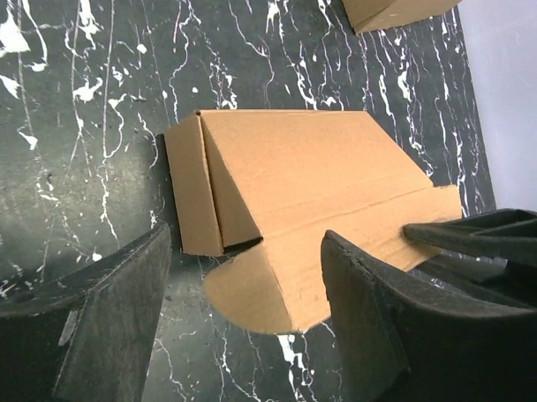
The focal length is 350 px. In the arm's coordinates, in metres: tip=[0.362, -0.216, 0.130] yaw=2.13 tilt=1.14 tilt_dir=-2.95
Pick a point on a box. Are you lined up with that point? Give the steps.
Box: pixel (278, 177)
Where the gripper would land, going straight down: (143, 238)
Error right in the image ≈ 0.052 m
Error up in the image ≈ 0.037 m
Image right, in the arm's axes = (cos(yaw), sin(yaw)) = (cos(2.13), sin(2.13)) = (-0.531, 0.848)
Image up, in the arm's axes = (-sin(yaw), cos(yaw)) = (-0.848, -0.531)
Move = error right × image right + error up × image up = 0.052 × (-0.531, 0.848) + 0.037 × (-0.848, -0.531) = (-0.059, 0.024) m
Target = tip + move = (0.362, -0.216) + (-0.059, 0.024) = (0.303, -0.192) m
Length of the move = √((-0.059)² + 0.024²) = 0.064 m
Lined up (within 0.02 m)? 0.064 ≥ 0.02, so no
